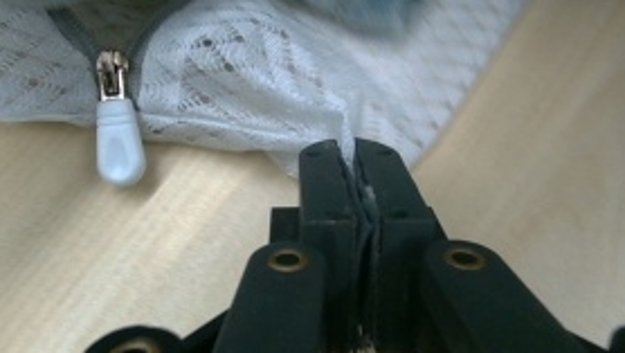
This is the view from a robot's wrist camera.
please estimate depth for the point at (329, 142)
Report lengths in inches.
3.8 in.
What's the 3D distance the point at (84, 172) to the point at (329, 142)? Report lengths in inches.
2.1 in.
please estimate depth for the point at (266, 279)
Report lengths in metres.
0.066 m.
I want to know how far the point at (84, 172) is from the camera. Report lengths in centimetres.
10.3 cm.
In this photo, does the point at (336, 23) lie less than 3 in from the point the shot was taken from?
No.
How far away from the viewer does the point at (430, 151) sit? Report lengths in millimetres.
112 mm.
